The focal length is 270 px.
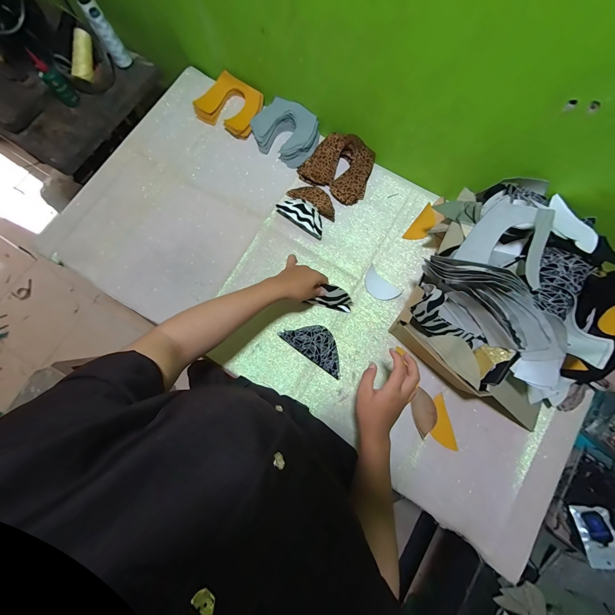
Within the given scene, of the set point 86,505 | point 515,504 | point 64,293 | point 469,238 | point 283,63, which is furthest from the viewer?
point 64,293

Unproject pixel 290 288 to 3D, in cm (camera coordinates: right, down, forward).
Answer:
(-3.0, -3.3, 48.0)

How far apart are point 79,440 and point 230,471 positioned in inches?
4.23

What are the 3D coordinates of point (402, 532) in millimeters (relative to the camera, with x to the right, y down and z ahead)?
(399, 947, 1157)

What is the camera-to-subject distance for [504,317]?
1.363 feet

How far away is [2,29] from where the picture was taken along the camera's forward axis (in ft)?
2.055

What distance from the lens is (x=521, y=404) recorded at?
536 mm

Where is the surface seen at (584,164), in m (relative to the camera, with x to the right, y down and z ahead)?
(0.455, -0.236, 0.452)

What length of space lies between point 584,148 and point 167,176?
32.42 inches

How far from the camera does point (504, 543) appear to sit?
0.488 meters

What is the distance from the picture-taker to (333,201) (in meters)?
0.651

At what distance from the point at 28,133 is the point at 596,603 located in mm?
1647

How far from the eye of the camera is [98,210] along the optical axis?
65.1 centimetres

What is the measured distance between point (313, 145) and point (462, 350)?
0.561m

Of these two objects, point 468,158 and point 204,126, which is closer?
point 468,158

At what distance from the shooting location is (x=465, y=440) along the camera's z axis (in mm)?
543

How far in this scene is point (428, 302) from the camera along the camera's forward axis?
450 mm

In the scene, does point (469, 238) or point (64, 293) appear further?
point (64, 293)

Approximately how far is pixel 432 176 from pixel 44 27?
40.04 inches

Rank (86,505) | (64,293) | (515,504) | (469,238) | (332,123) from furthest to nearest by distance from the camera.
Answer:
(64,293) > (332,123) > (515,504) > (469,238) > (86,505)

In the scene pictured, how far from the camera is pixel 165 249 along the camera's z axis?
25.00 inches

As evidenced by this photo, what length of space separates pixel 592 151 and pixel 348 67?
1.438 feet

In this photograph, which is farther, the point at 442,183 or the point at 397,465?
the point at 442,183
